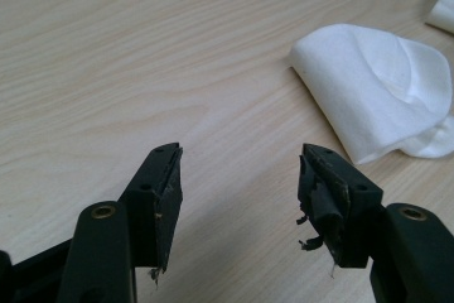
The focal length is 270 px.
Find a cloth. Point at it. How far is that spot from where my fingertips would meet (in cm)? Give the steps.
Where the fingertips would meet: at (241, 169), depth ~ 11.4 cm
Cloth: at (375, 76), depth ~ 16.2 cm
Forward = object depth - fingertip depth = 16.2 - 11.4 = 4.8 cm
Right of the fingertips ~ 8.4 cm
Down from the fingertips ~ -5.2 cm
Distance = sqrt(forward**2 + right**2 + down**2) = sqrt(4.8**2 + 8.4**2 + (-5.2)**2) = 11.0 cm
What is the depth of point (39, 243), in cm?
11.4
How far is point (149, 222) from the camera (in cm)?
7.2
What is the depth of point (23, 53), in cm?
16.5
